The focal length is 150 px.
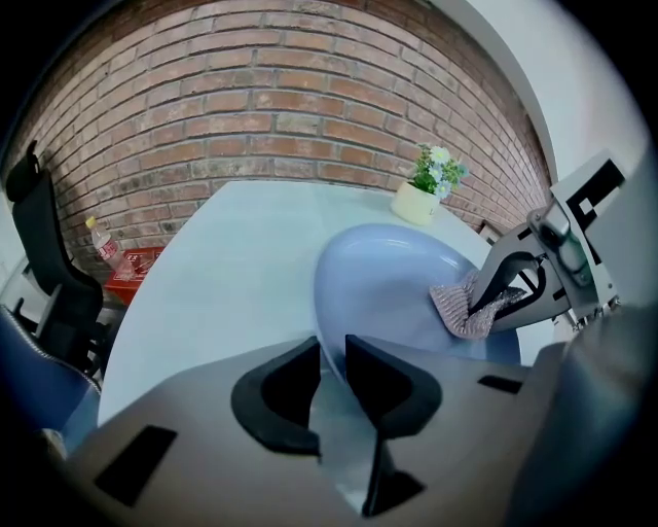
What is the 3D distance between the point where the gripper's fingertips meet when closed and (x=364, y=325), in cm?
2.8

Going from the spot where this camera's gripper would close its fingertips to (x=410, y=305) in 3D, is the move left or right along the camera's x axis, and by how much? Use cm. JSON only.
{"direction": "right", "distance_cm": 7.4}

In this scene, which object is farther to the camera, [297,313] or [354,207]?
[354,207]

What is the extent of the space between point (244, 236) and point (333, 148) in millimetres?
353

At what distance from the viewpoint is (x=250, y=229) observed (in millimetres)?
211

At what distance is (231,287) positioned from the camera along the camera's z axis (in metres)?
0.14

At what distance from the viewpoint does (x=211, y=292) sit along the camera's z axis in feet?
0.42

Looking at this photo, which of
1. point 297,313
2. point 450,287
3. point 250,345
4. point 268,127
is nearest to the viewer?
point 250,345

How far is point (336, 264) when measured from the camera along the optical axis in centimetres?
15.2

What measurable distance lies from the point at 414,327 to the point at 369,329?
0.155 feet

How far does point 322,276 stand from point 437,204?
0.33 metres

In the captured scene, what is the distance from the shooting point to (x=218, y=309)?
11.7 centimetres

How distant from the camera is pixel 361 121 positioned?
1.089 ft

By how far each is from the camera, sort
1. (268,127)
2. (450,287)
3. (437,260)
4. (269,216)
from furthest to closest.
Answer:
(268,127), (269,216), (437,260), (450,287)

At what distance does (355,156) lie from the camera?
1.309ft

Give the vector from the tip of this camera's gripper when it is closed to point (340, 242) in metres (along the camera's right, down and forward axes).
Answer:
(0.005, -0.075, 0.058)

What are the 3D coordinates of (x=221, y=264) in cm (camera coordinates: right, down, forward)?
(-12.1, 0.2, 15.4)

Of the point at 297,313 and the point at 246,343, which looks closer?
the point at 246,343

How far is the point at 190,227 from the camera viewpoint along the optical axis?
19.1 cm

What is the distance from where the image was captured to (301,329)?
12.0 centimetres

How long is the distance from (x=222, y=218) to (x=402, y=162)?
20.86 inches

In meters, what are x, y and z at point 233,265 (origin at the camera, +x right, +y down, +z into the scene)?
(-0.106, 0.003, 0.157)

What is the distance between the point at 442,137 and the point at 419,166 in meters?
0.31

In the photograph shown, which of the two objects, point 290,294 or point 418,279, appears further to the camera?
point 418,279

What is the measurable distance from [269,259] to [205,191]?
0.41 m

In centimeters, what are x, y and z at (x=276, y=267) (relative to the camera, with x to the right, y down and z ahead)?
(-5.9, 0.5, 16.6)
